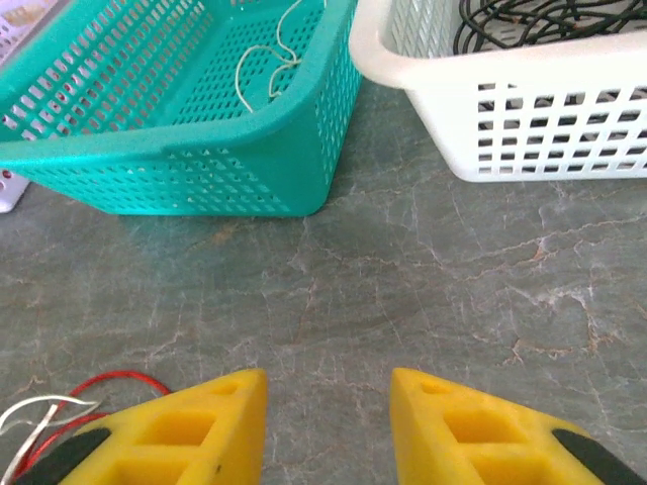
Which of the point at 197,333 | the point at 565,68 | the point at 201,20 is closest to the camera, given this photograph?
the point at 565,68

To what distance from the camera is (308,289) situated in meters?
0.227

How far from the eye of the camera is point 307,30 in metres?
0.384

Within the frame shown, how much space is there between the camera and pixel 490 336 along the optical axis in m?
0.183

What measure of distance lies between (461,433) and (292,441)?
0.440ft

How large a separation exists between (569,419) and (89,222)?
13.92 inches

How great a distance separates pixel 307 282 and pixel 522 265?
0.115 m

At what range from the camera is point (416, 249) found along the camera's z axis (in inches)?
8.69

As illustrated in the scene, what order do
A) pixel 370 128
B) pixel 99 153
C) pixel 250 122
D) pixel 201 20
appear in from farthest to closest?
pixel 201 20
pixel 370 128
pixel 99 153
pixel 250 122

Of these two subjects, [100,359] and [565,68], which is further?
[100,359]

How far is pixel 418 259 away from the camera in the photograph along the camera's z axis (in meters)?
0.217

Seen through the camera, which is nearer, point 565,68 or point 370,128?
point 565,68

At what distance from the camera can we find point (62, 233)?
331 millimetres

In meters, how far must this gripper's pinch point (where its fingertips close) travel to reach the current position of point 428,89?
0.106

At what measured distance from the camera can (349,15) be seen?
0.595ft

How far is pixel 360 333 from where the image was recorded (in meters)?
0.203

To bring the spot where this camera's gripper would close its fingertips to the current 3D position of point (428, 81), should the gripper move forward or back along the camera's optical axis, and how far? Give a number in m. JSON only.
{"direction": "forward", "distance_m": 0.044}

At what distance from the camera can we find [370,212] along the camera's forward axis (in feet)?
0.802

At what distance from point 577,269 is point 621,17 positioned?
0.178 m

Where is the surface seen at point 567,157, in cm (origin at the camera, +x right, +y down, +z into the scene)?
(11.4, -3.9, 18.5)

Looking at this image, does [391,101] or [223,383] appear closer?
[223,383]

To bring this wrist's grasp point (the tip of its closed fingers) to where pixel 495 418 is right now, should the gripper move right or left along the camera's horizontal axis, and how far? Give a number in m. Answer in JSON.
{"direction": "right", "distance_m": 0.029}

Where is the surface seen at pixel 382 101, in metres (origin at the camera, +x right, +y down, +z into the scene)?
(0.042, -0.104, 0.299)

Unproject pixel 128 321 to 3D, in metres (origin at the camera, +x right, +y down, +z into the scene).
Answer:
(-0.129, 0.054, 0.255)

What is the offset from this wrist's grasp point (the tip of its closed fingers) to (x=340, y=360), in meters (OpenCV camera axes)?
(0.006, 0.026, 0.106)

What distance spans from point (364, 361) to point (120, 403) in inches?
5.64

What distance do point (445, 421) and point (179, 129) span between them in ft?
0.486
